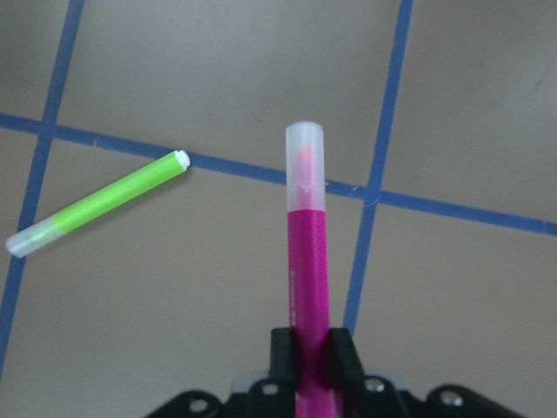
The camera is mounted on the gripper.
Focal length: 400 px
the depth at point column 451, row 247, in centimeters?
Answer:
About 30.1 cm.
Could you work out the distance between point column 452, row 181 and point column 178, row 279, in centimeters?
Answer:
About 21.3 cm.
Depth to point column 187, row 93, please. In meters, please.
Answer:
About 0.294 m.
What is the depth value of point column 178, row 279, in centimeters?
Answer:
About 28.6 cm.
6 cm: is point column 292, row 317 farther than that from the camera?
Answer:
Yes.
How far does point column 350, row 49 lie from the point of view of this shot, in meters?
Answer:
About 0.304 m.
